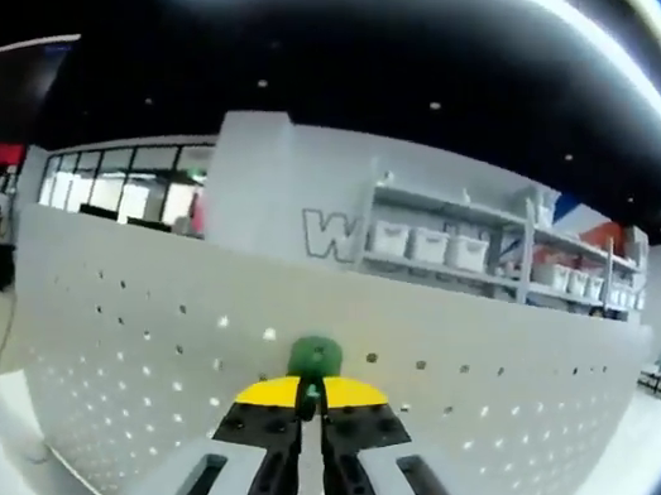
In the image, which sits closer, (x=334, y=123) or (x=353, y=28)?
(x=353, y=28)

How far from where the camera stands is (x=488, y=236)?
97.83 inches

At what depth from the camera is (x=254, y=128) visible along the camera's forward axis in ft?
8.647

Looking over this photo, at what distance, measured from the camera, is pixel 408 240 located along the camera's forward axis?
6.753 feet

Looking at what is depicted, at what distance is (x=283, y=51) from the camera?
173.5 centimetres

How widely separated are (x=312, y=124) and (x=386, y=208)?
1.255m

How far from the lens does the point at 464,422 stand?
0.114m

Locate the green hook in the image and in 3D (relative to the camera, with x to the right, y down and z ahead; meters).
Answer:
[312,357], at (-0.008, 0.051, 0.116)

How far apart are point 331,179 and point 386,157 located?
62.3 centimetres

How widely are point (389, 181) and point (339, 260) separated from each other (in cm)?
92.9

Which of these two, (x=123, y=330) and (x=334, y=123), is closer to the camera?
(x=123, y=330)

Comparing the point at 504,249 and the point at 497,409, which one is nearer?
the point at 497,409

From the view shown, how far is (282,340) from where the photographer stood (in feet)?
0.403

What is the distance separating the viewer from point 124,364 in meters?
0.127

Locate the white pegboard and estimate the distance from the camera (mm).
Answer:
(129, 356), 127 mm

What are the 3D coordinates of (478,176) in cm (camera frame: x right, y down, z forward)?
(162.7, -77.7, 254.4)

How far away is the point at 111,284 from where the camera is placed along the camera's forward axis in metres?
0.131

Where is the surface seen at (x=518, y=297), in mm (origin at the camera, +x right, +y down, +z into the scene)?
(1613, 412, 1847)

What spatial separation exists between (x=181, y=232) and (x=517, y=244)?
349.8 centimetres
